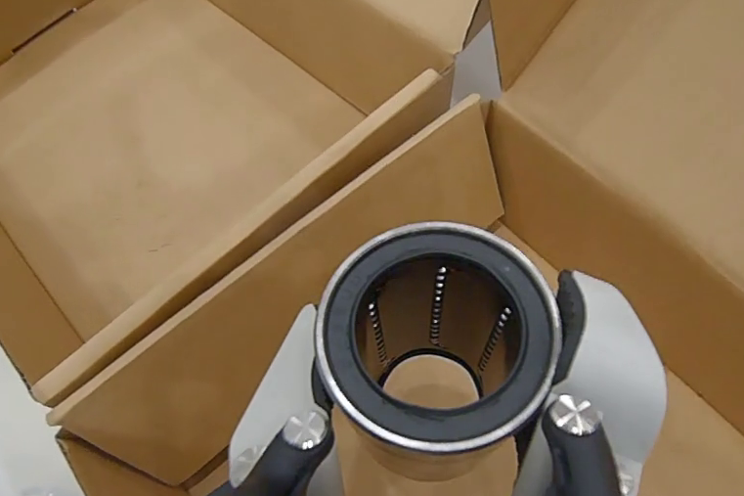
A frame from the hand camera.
Would the large black-ringed bearing go between two walls 2 centimetres apart? No
